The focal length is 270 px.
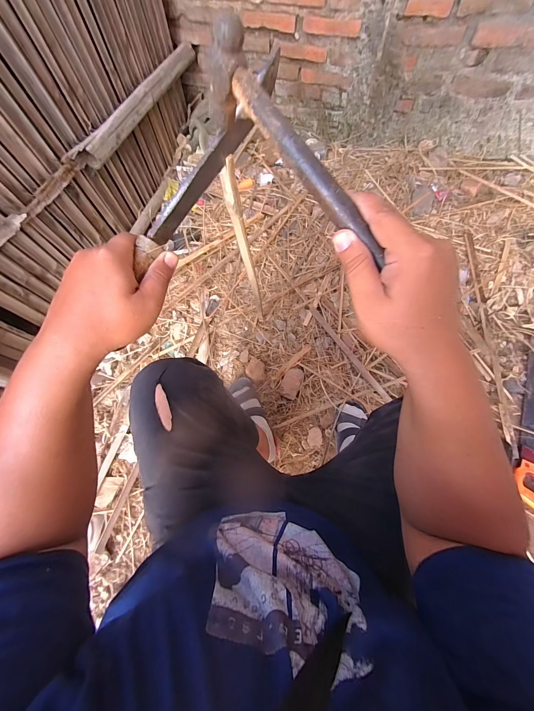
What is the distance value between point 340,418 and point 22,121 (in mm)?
1120

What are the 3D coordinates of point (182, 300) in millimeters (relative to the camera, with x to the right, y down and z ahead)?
(-294, -192, 943)

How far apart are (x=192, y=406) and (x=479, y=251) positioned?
3.698 ft

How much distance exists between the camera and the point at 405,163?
1.120 metres

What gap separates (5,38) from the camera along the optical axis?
0.596 meters

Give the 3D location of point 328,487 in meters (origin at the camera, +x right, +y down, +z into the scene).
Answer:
(0.095, 0.203, 0.416)

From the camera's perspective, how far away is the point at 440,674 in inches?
7.58

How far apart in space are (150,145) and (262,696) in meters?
1.449

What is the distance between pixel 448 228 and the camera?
1011 millimetres

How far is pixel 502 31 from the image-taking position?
2.955ft

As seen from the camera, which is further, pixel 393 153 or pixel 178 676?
pixel 393 153

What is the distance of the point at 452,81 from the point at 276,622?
1.632 metres

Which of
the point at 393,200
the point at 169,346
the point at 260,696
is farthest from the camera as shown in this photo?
the point at 393,200

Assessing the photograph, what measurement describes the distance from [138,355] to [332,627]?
845 millimetres

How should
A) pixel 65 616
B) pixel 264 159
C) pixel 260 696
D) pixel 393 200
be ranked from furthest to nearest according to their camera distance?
pixel 264 159
pixel 393 200
pixel 65 616
pixel 260 696

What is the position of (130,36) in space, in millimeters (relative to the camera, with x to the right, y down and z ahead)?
(-441, -1031, 873)

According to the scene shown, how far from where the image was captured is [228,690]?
0.586ft

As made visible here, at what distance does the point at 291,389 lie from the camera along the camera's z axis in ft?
2.742

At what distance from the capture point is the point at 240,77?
0.199 meters

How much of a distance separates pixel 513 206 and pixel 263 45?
1.149m

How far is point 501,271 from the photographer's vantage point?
0.951 m

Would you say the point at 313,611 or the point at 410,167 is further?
the point at 410,167

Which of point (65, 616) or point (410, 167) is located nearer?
point (65, 616)
